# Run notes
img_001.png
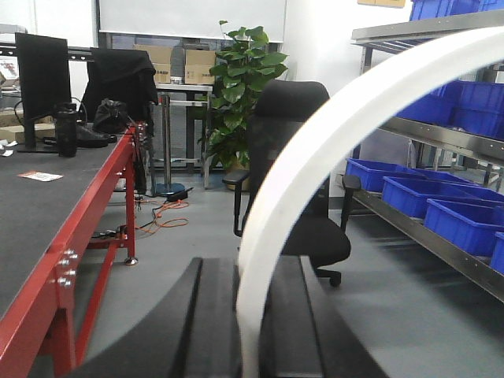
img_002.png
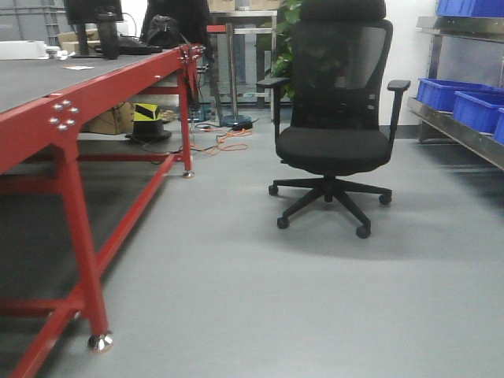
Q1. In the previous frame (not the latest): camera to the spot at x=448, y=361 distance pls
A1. approx. 1.67 m

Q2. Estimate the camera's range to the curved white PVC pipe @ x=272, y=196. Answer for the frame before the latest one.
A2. approx. 0.08 m

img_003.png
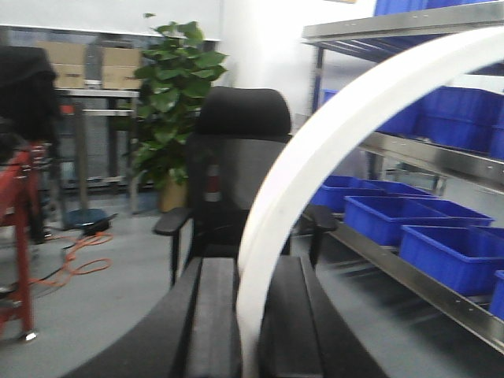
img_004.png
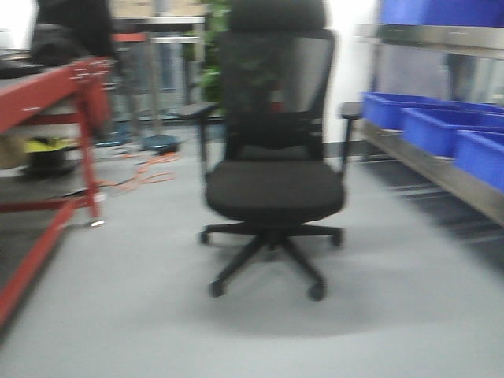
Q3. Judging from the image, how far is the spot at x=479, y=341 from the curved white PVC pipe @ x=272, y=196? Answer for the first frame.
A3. approx. 2.18 m

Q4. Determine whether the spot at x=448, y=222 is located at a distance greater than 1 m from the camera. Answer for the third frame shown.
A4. yep

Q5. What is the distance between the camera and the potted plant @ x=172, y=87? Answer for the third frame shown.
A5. approx. 2.51 m

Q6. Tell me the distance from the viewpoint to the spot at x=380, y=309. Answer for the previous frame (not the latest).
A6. approx. 2.04 m

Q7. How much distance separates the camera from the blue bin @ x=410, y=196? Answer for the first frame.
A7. approx. 2.17 m

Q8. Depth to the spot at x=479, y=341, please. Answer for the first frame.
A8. approx. 1.80 m

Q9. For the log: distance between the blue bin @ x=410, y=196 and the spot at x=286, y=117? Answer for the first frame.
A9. approx. 0.81 m

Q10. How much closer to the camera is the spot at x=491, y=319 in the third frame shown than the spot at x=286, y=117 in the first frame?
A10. 0.90 m

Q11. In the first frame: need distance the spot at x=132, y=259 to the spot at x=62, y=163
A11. approx. 1.00 m

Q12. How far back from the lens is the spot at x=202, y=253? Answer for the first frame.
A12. approx. 2.55 m

